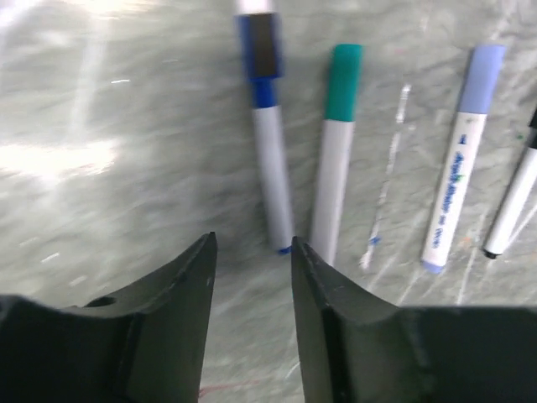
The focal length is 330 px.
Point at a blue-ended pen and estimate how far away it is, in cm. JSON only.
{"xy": [256, 16], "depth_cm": 11.5}
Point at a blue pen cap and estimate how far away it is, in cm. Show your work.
Position in the image: (487, 56)
Opposite edges: (467, 74), (495, 82)
Span in the image = sqrt((495 - 467)^2 + (82 - 74)^2) = 29 px
True span ≈ 1.3 cm
Distance from the camera = focal length * true span / span in the image = 330 * 1.3 / 29 = 14.8 cm
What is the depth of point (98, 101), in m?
0.122
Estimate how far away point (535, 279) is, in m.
0.241
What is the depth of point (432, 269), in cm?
19.2
